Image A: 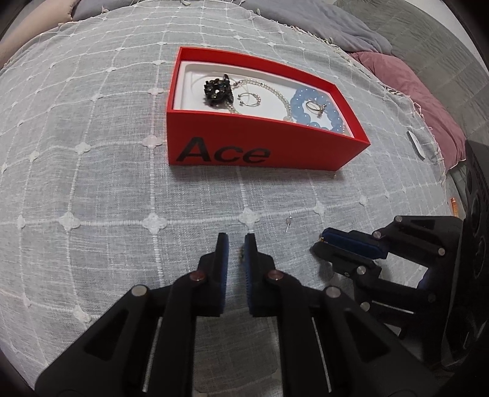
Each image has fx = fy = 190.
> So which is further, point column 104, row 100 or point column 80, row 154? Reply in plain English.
Point column 104, row 100, by depth.
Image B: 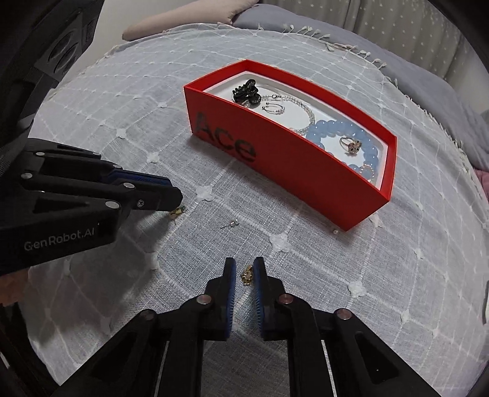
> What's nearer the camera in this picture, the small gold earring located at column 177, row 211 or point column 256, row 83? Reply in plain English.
The small gold earring located at column 177, row 211.
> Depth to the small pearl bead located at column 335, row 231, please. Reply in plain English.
Maybe 141 mm.
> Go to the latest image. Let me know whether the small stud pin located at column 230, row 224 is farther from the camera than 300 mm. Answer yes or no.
No
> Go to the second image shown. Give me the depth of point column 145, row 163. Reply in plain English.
Close to 162 mm.
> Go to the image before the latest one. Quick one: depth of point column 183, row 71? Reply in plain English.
Point column 183, row 71 sits about 130 mm away.
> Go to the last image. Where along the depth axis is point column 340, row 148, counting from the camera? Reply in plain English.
Around 129 mm.
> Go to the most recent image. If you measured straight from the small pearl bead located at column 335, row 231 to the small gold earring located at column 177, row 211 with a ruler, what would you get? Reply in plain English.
It comes to 128 mm.
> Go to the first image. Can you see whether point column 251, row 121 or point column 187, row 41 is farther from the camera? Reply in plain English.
point column 187, row 41
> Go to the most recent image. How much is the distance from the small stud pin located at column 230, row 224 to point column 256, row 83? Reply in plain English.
My estimate is 151 mm.
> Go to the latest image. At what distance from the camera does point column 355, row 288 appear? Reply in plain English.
That's 122 mm.
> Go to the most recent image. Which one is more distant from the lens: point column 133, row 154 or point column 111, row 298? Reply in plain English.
Probably point column 133, row 154.
